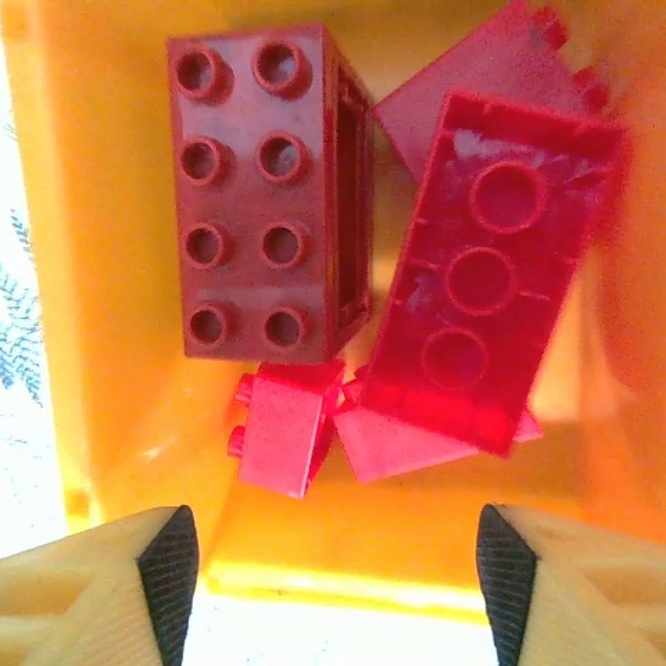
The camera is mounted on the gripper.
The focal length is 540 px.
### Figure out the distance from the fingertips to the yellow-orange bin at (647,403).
approx. 0.060 meters

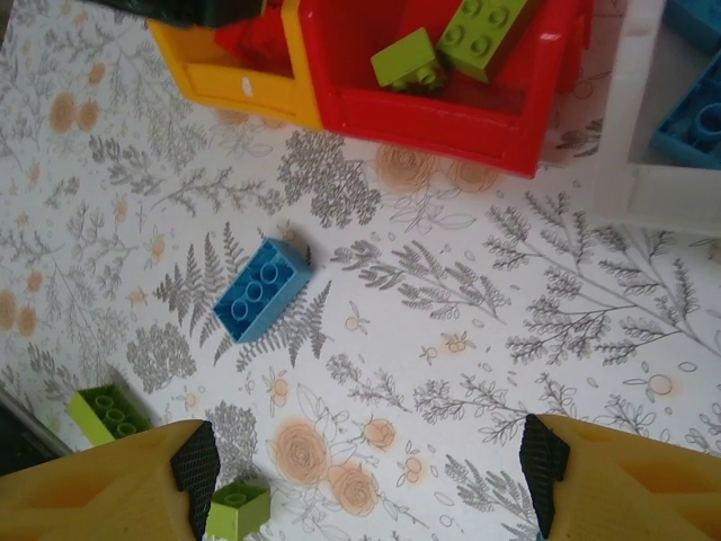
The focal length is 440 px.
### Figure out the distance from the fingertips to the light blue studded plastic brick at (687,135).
approx. 0.192 meters

